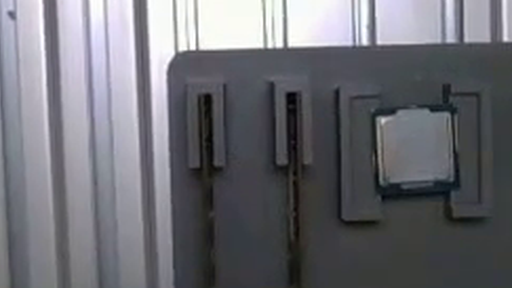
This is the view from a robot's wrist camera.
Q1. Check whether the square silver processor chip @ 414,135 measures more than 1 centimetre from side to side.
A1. Yes

